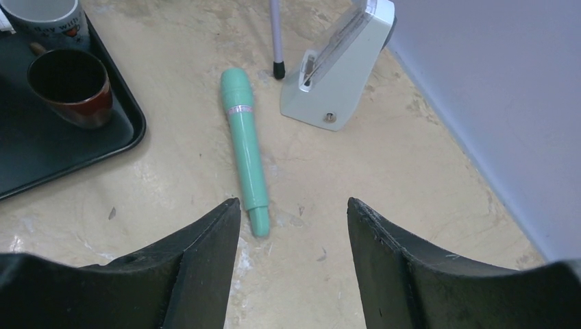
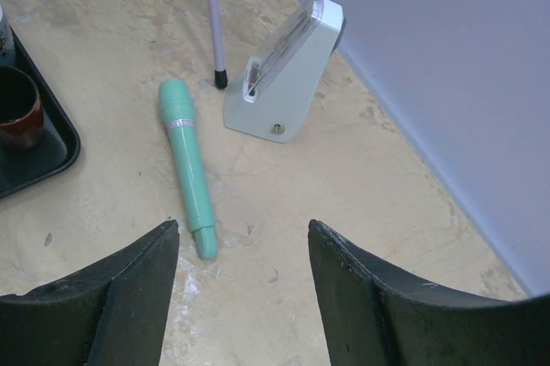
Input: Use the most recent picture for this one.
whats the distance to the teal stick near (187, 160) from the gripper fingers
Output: About 28.0cm from the teal stick near (187, 160).
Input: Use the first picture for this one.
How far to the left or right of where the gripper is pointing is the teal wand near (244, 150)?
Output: Estimate: 6.5cm left.
